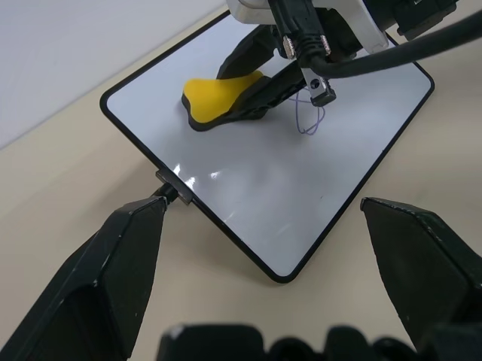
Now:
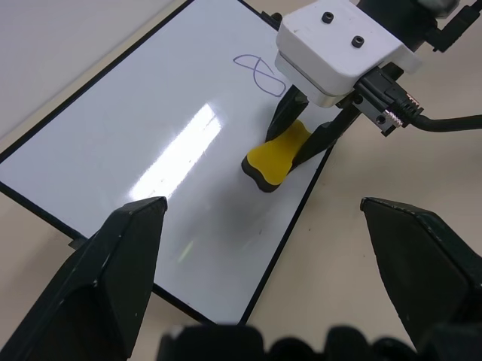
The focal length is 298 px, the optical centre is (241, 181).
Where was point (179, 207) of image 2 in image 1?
[251, 160]
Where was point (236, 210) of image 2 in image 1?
[300, 173]
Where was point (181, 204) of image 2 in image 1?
[252, 158]
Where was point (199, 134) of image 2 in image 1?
hidden
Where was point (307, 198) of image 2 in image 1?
[369, 175]
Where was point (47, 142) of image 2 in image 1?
[147, 85]
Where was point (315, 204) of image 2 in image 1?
[376, 182]
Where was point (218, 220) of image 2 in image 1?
[284, 178]
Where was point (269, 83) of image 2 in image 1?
hidden
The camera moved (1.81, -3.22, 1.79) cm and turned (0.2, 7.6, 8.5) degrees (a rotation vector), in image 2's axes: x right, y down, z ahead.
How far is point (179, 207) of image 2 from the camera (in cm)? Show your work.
In image 1: (251, 160)
Lens distortion: small
Without the rotation = (251, 160) rotated by (-0.2, -7.6, -8.5) degrees = (208, 163)
Disparity in y = 163 - 207 = -44 px
Pixels from centre = 163 - 181 = -18 px
Depth = (focal length * move down - pixels from centre * move ahead) / disparity = (298 * (-3.22) - (-18) * 1.79) / (-44) = (-959.56 - (-32.22)) / (-44) = -927.34 / (-44) = 21.1 cm
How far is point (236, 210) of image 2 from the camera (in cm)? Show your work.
In image 1: (300, 173)
Lens distortion: small
Without the rotation = (300, 173) rotated by (-0.2, -7.6, -8.5) degrees = (258, 169)
Disparity in y = 169 - 210 = -41 px
Pixels from centre = 169 - 181 = -12 px
Depth = (focal length * move down - pixels from centre * move ahead) / disparity = (298 * (-3.22) - (-12) * 1.79) / (-41) = (-959.56 - (-21.48)) / (-41) = -938.08 / (-41) = 22.9 cm
